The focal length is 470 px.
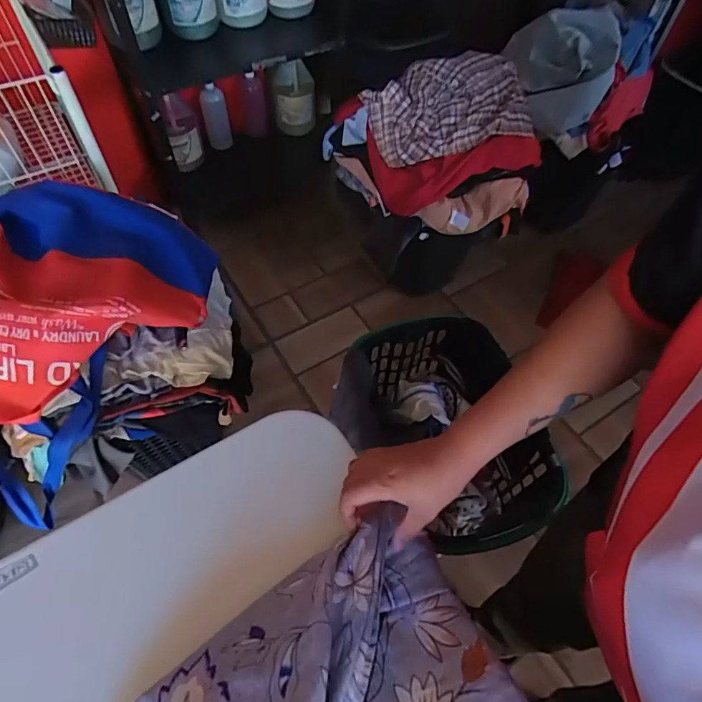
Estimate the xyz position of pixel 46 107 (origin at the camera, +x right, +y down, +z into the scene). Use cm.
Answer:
(-59.0, -47.0, 91.8)

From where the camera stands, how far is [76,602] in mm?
491

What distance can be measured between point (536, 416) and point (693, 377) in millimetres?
179

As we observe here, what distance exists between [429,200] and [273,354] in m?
0.644

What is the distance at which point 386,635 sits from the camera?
0.451m

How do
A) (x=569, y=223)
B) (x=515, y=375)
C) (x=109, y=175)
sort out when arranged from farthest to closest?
(x=569, y=223), (x=109, y=175), (x=515, y=375)

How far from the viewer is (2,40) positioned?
4.008 feet

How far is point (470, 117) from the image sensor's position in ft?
3.965

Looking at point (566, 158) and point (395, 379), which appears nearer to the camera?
point (395, 379)

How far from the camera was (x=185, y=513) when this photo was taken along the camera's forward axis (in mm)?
553

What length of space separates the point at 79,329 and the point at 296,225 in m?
1.187

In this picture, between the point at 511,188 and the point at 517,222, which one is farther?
the point at 517,222

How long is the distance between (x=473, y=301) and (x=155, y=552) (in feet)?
4.380

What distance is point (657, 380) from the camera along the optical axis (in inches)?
11.40

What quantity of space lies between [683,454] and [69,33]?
4.336ft

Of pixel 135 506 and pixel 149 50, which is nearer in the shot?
pixel 135 506

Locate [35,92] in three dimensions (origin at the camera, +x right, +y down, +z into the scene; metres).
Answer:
(-0.587, -0.482, 0.883)

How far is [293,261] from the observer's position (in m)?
1.874

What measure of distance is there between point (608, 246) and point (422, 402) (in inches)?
49.90

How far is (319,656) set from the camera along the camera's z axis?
38.3 centimetres

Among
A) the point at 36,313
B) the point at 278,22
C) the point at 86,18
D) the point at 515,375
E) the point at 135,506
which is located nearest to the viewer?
the point at 515,375

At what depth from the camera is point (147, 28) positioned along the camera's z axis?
1.237m

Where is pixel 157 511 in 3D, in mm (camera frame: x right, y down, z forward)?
(-221, 184, 543)
